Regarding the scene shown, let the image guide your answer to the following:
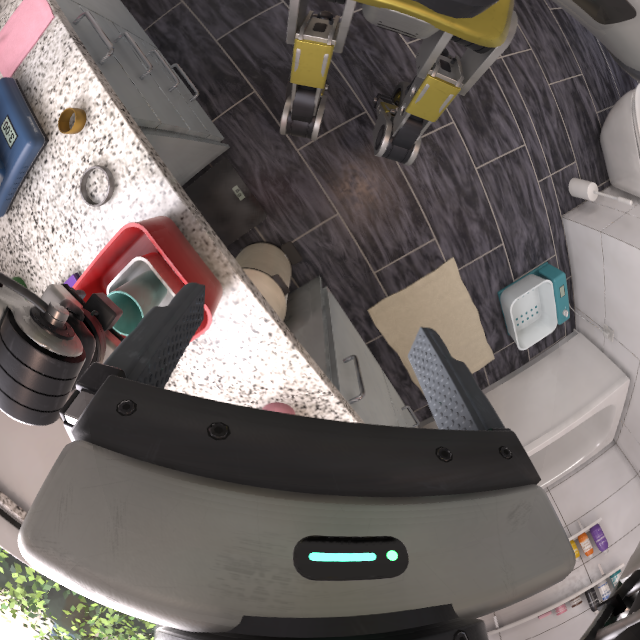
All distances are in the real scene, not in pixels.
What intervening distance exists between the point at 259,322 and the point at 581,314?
186.4 centimetres

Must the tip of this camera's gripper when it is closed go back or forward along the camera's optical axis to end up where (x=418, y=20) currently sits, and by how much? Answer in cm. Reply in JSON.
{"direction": "forward", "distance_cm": 9.3}

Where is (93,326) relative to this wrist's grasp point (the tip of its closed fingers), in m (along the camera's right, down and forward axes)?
(-0.174, 0.004, 0.041)

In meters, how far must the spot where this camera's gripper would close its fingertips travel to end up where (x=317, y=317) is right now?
0.821

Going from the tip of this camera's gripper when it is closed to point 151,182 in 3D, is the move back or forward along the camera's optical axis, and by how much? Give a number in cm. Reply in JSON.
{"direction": "forward", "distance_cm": 20.8}

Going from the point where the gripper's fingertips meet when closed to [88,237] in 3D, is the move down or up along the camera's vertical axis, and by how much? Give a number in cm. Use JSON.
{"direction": "up", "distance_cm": 13.8}

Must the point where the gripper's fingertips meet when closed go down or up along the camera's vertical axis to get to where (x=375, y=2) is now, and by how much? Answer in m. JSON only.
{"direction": "up", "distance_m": 0.401}

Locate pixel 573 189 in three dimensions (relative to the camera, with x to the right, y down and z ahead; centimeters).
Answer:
(124.6, -64.1, 103.5)

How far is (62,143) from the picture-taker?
1.009 ft

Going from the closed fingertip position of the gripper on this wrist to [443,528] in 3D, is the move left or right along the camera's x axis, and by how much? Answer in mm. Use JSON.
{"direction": "right", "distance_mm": 26}

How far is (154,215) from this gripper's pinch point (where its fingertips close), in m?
0.368

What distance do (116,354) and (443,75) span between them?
0.607m

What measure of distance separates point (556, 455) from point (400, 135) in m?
2.132

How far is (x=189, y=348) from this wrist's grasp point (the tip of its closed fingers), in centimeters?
41.3

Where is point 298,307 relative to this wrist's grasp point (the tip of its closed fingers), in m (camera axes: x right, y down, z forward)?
(-0.076, -0.048, 0.980)

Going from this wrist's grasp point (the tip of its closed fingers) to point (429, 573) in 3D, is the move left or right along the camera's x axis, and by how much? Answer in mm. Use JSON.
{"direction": "right", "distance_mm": 22}

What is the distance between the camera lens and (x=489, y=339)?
4.838 feet

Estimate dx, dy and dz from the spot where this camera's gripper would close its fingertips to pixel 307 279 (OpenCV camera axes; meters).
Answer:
(-0.050, -0.174, 1.139)

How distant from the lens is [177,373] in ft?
1.714

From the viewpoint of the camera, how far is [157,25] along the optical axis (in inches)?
27.64
